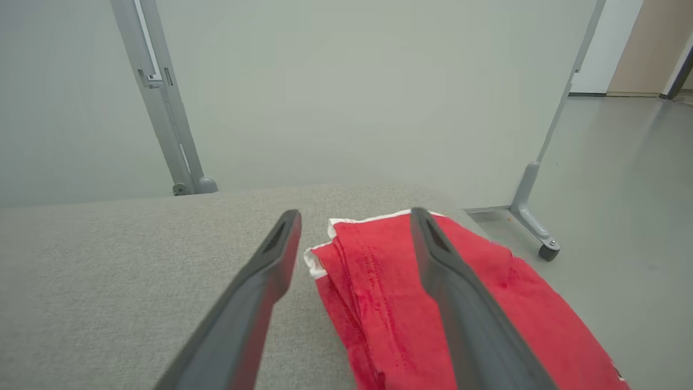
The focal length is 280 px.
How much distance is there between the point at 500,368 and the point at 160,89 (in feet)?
2.369

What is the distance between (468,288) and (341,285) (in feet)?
0.406

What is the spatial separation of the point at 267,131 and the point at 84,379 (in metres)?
0.556

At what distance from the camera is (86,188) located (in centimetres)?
66.0

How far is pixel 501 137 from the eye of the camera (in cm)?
74.5

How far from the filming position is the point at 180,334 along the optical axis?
0.214m

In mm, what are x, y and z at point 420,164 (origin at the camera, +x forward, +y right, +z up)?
(758, 206, 84)

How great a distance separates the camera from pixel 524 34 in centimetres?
61.4

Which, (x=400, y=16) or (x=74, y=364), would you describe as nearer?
(x=74, y=364)

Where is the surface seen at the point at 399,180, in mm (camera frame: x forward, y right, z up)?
(776, 151, 41)

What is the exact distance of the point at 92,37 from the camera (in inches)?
19.84

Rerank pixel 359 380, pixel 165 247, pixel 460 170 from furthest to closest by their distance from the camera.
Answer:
pixel 460 170 > pixel 165 247 > pixel 359 380

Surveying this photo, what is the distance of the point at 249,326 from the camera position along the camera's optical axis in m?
0.067

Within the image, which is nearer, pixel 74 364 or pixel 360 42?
pixel 74 364

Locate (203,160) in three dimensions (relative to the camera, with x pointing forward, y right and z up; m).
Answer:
(0.685, -0.355, 0.085)

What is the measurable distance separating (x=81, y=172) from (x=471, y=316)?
88.1 cm

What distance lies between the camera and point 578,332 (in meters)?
0.184

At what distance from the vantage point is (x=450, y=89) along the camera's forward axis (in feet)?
2.170

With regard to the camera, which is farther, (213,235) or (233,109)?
(233,109)

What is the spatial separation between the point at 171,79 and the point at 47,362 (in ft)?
1.813

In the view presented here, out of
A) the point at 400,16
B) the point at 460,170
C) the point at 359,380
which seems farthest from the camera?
the point at 460,170

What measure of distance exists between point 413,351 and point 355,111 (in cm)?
58.4

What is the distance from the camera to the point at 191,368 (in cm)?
5.5
